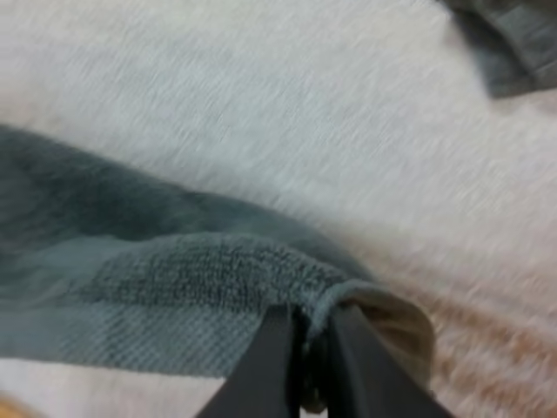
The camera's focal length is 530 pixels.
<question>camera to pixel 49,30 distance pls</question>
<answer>56.1 cm</answer>
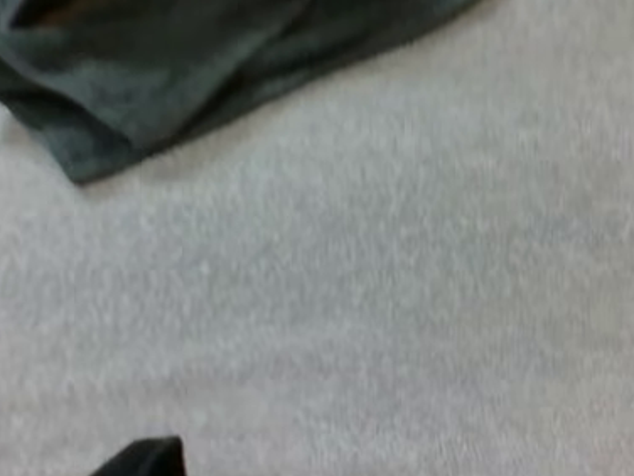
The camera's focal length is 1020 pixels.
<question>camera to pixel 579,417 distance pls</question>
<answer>36.6 cm</answer>
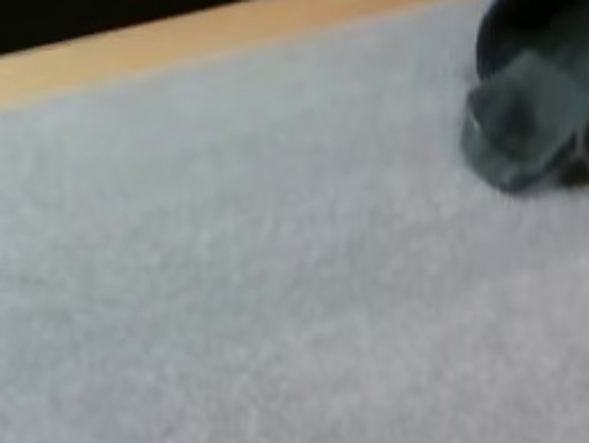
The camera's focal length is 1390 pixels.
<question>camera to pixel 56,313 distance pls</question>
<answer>60.8 cm</answer>
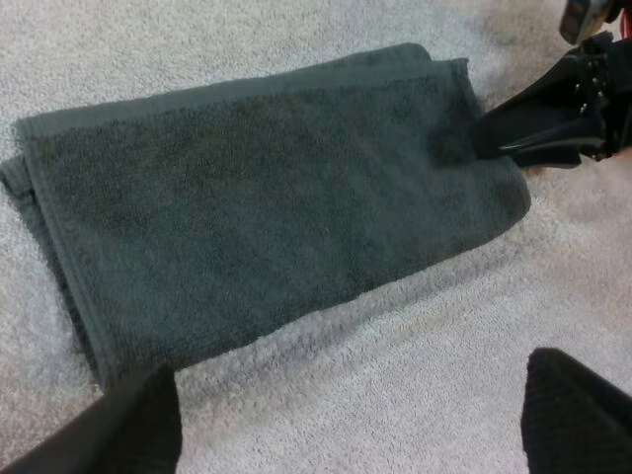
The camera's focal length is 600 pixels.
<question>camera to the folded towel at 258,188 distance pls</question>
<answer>33.4 cm</answer>
